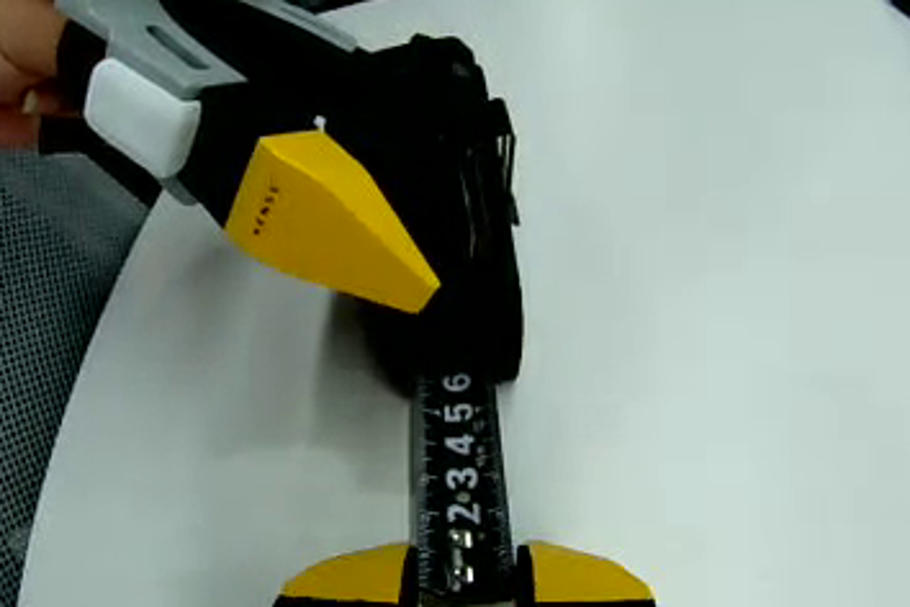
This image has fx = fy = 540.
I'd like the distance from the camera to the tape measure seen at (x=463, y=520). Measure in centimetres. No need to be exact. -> About 12cm.
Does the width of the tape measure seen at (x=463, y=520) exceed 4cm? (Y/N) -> N.
